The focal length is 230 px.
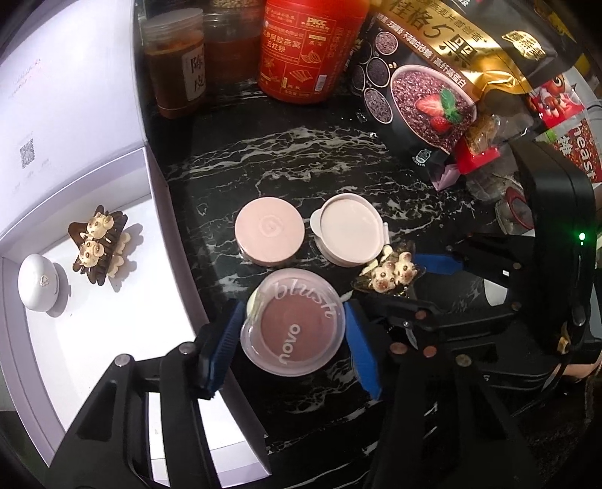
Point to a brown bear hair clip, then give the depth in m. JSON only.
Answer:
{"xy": [100, 245], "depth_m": 0.116}

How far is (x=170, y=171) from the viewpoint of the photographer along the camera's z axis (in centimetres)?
18.7

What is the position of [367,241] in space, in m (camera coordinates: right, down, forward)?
(0.058, 0.000, 0.178)

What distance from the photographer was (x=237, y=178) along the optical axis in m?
0.197

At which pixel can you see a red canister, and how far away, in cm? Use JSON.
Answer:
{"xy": [305, 49], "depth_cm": 16.6}

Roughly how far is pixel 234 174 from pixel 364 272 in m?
0.139

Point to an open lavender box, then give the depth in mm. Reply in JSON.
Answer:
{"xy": [158, 211], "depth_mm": 119}

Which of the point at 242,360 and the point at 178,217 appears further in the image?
the point at 178,217

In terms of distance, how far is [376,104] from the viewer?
8.73 inches

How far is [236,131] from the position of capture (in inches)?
8.44

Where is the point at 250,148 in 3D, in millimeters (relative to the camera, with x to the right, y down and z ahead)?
(-43, -91, 210)

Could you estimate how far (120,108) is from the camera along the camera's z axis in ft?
0.351

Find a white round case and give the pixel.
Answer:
[38, 282]

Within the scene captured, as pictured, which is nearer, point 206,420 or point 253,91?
point 206,420

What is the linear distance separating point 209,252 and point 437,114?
24.3 cm

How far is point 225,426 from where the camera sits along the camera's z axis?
126 millimetres

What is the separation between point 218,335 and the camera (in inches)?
3.39

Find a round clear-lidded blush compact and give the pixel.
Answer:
[292,324]

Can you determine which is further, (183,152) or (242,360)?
(183,152)

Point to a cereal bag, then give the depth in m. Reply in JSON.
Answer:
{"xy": [421, 94], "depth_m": 0.170}

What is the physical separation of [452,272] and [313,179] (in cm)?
14.8

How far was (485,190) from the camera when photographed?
8.99 inches

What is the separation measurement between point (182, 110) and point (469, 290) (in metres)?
0.380
